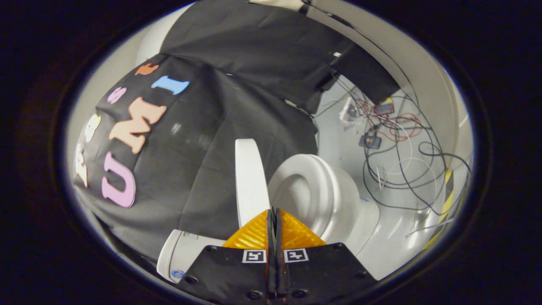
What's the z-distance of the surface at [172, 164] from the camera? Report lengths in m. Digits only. 0.572
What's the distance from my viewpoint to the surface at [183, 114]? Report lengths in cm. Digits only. 65.8
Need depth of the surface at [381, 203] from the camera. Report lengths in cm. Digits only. 37.2
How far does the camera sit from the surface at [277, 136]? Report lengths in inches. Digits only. 35.7
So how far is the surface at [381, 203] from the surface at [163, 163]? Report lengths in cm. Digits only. 98.9
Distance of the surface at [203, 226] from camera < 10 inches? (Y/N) N
